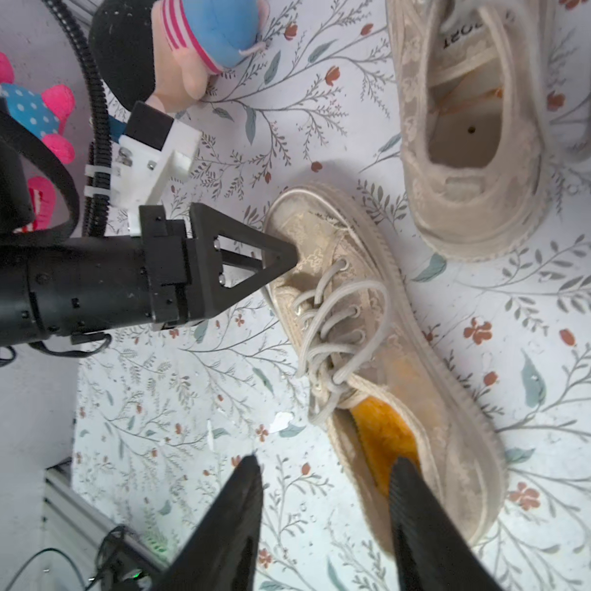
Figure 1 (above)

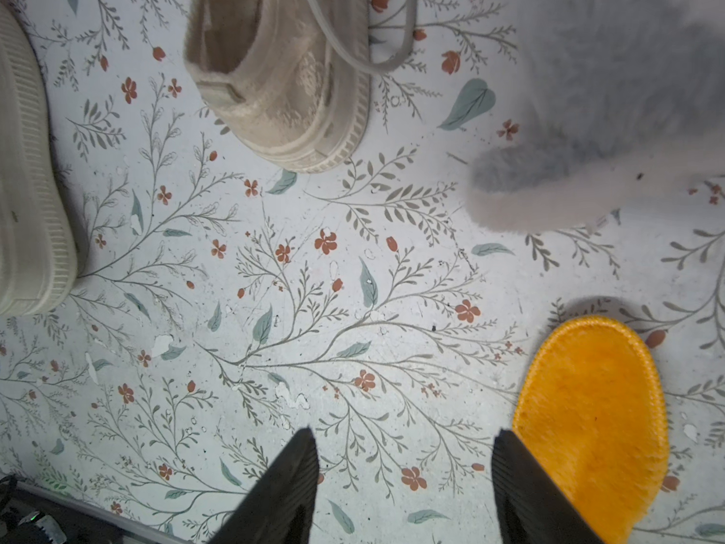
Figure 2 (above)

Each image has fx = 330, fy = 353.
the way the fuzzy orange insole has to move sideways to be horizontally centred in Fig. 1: left.
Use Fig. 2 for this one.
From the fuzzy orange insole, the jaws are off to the left as seen in the photo.
